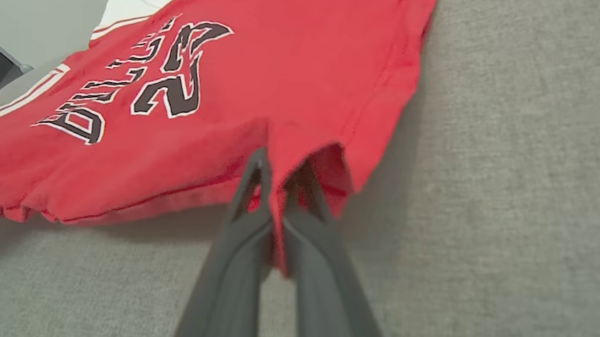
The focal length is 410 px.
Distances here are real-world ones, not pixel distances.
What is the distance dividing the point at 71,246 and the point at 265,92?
14.5 centimetres

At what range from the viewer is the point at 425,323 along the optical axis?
13.4 cm

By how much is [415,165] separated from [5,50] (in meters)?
1.253

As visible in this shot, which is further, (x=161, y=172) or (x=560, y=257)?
(x=161, y=172)

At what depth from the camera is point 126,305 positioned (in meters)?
0.192

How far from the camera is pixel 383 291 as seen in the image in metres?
0.144

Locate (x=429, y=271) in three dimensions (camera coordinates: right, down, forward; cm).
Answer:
(4.4, 3.5, 14.1)

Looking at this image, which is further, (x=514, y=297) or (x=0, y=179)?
(x=0, y=179)

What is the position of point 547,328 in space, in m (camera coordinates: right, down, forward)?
(0.070, 0.045, 0.120)

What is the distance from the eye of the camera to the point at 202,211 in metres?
0.201

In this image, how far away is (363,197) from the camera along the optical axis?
166 millimetres

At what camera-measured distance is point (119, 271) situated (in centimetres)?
20.5

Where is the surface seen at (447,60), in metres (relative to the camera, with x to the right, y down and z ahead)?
(0.068, -0.051, 0.187)

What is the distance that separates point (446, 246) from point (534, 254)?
0.085 feet

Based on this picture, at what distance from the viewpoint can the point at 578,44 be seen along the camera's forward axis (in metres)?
0.163

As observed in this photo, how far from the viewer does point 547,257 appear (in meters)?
0.128

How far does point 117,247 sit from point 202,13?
7.86 inches

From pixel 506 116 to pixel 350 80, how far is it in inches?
2.70

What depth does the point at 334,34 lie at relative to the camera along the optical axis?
22.6 cm

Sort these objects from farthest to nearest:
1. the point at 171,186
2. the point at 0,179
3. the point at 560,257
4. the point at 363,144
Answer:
the point at 0,179 → the point at 171,186 → the point at 363,144 → the point at 560,257

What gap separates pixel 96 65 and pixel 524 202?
0.367 meters

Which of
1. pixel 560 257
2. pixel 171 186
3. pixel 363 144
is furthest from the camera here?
pixel 171 186
